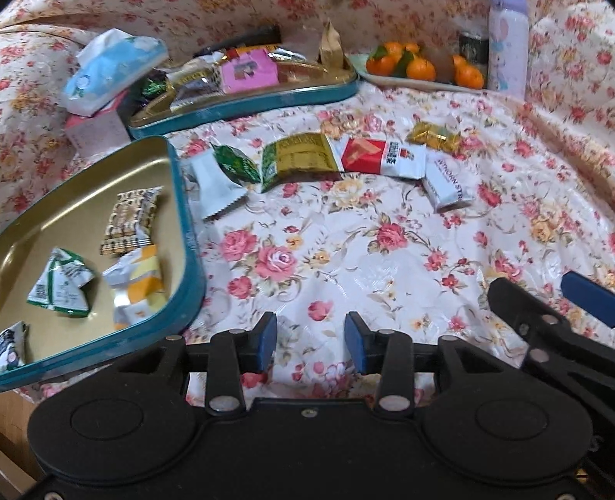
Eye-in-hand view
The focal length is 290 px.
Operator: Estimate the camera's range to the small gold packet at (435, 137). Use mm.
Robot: 243
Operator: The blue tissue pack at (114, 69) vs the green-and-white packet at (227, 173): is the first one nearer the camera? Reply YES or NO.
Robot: NO
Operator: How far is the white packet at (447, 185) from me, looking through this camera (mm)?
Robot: 205
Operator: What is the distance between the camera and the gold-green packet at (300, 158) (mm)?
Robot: 225
